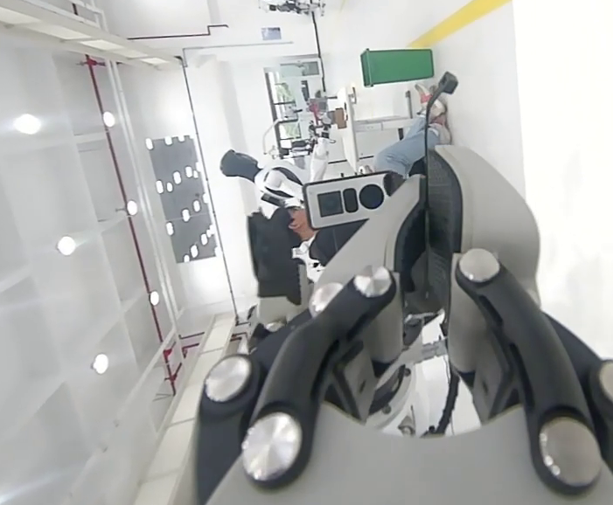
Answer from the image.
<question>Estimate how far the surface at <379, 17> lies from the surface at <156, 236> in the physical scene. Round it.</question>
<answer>Approximately 5.1 m.</answer>
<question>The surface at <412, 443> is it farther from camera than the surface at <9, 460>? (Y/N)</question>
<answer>N.</answer>
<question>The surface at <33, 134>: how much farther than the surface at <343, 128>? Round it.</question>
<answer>Approximately 2.9 m.</answer>
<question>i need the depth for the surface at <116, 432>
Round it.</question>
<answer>Approximately 6.3 m.</answer>
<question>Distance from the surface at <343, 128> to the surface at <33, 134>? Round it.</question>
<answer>Approximately 4.5 m.</answer>
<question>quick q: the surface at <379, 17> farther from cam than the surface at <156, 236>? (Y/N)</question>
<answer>N.</answer>
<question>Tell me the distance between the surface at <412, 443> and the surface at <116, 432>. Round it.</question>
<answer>Approximately 6.9 m.</answer>
